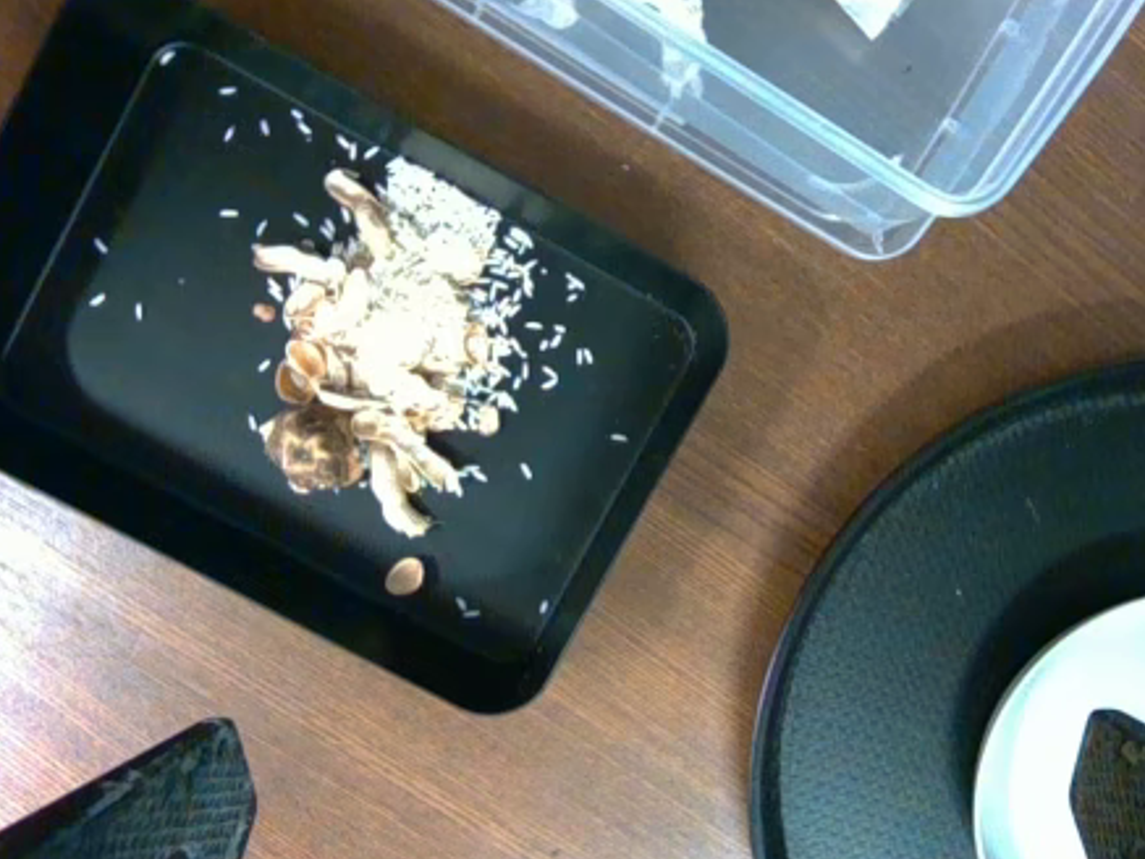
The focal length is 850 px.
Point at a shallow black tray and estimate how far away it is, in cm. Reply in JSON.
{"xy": [95, 396], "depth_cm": 35.4}
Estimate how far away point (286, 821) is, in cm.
37.2
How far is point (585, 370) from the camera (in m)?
0.362
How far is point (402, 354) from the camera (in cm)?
35.1
